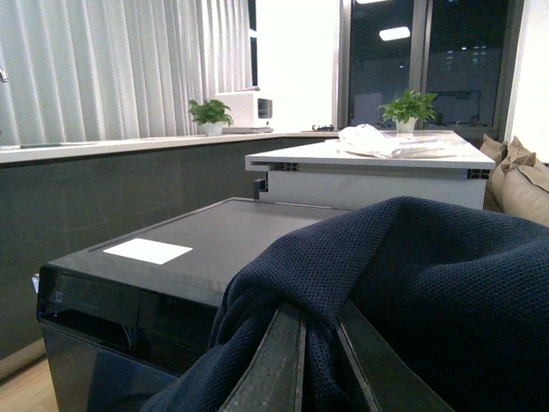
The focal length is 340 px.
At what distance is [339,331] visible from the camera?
7.6 centimetres

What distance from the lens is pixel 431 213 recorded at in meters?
0.098

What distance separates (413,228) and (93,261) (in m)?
0.492

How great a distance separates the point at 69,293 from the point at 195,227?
0.249 meters

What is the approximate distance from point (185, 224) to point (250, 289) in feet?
2.005

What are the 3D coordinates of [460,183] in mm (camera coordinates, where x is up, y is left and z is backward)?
(57, -395, -723)

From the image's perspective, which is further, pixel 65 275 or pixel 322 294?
pixel 65 275

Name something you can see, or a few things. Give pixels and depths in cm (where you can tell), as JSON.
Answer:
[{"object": "white counter", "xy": [370, 167]}, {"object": "clothes", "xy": [412, 282], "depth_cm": 8.9}]

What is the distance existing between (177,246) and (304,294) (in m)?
0.497

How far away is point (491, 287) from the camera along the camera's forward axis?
0.074 meters

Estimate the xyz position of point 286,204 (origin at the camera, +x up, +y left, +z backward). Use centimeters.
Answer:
(1.3, -2.8, -84.0)

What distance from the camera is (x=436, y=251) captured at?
3.74 inches

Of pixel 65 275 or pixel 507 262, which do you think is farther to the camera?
pixel 65 275

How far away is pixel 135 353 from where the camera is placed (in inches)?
16.73

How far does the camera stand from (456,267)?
0.085 metres

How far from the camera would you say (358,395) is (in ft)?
0.209

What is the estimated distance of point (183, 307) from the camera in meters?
0.378
